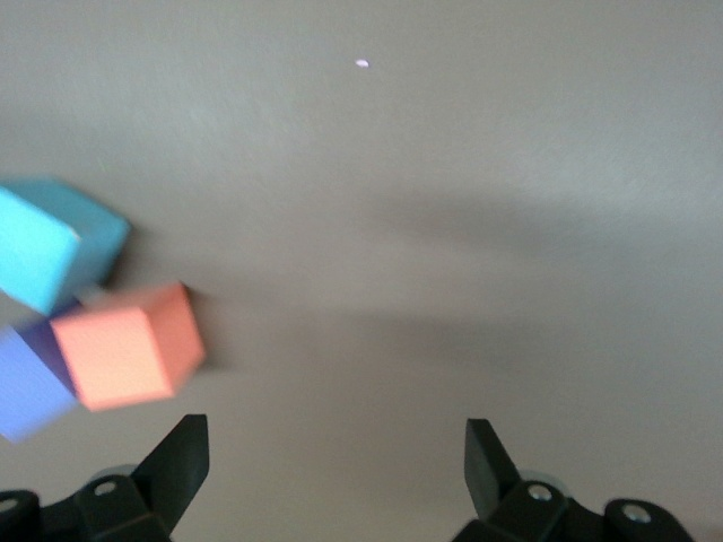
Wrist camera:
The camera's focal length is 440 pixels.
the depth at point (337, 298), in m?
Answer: 0.334
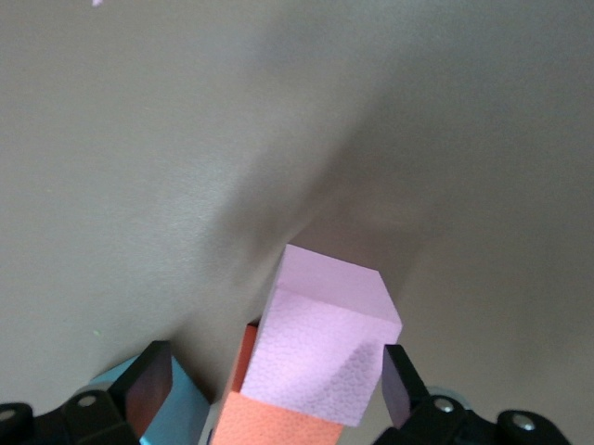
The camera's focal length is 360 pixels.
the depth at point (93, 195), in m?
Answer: 0.211
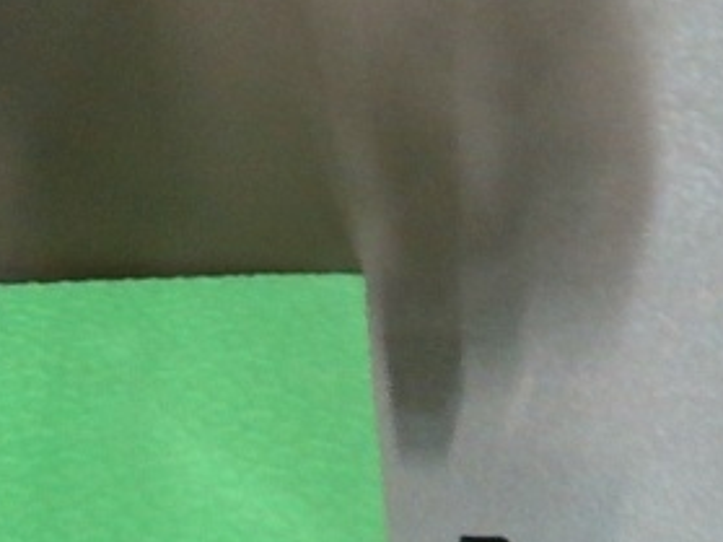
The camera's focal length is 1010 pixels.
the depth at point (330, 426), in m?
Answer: 0.121
